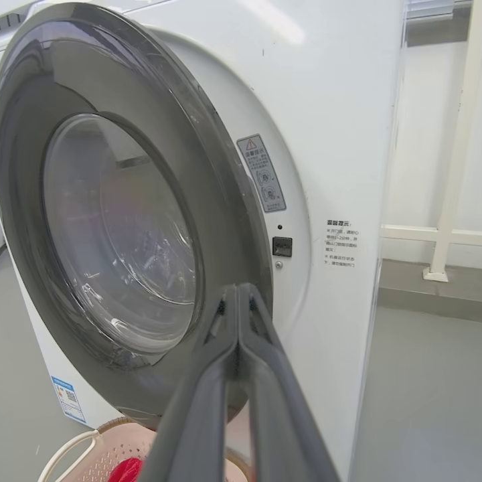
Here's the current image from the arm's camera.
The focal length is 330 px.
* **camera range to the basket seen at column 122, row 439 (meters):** 0.540
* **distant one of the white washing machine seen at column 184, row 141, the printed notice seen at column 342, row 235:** printed notice
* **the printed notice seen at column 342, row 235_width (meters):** 0.030
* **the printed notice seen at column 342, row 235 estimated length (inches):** 1.8
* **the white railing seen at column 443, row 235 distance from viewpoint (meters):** 0.975
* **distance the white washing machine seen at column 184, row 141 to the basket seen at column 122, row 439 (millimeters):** 521
